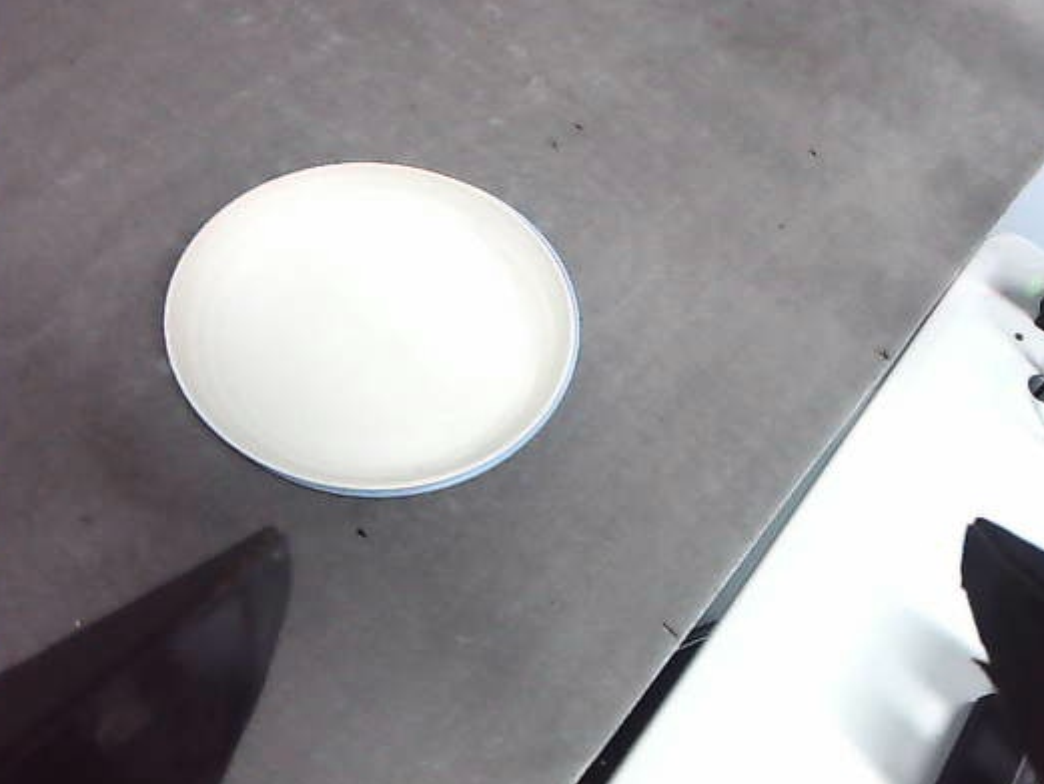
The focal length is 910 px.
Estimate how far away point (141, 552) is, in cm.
42.1
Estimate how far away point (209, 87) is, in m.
0.566
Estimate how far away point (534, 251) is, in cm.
53.4
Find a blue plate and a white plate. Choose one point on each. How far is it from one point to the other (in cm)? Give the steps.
Blue plate: at (542, 412), depth ≈ 48.3 cm
White plate: at (373, 323), depth ≈ 50.2 cm
Gap across the image ≈ 10.6 cm
Depth gap = 50.2 − 48.3 = 1.9 cm
Total distance = √(gap across the image² + depth gap²) = √(10.6² + 1.9²) = 10.8 cm
